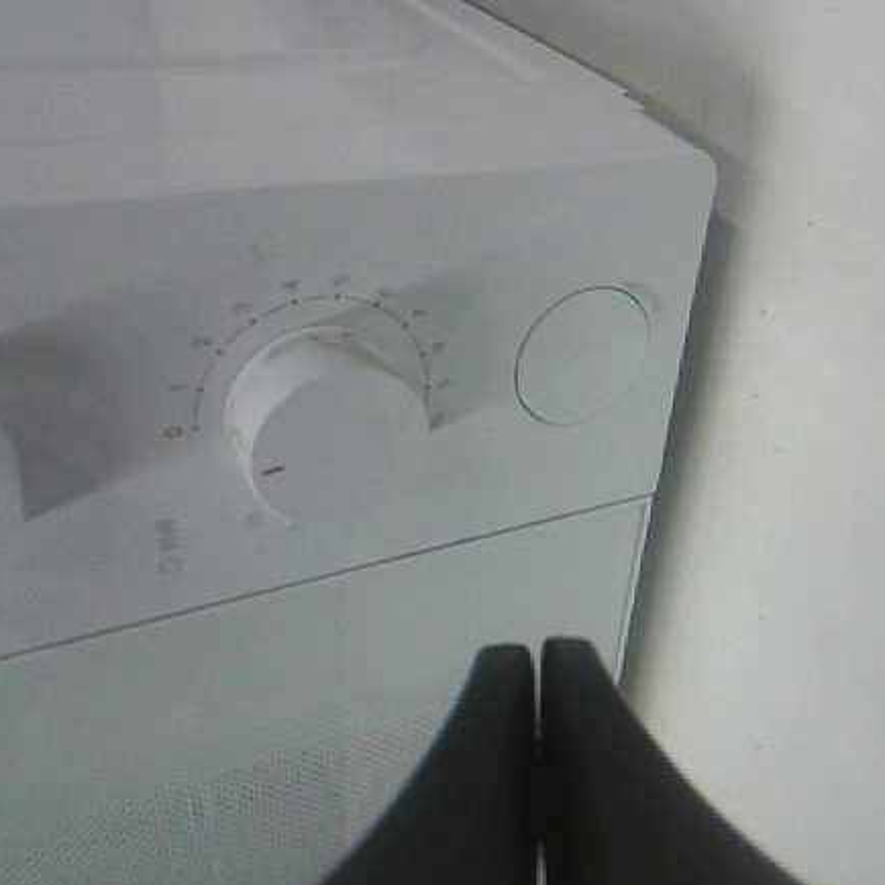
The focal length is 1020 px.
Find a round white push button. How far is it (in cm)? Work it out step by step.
Pixel: (586, 353)
Endpoints: (527, 411), (637, 301)
Span in the image = √((637 - 527)² + (411 - 301)²) = 156 px
Actual span ≈ 3.5 cm
Distance from the camera = focal length · actual span / span in the image = 1020 · 3.5 / 156 = 22.9 cm
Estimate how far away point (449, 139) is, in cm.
21.9
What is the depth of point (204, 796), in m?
0.25
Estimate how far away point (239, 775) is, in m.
0.25
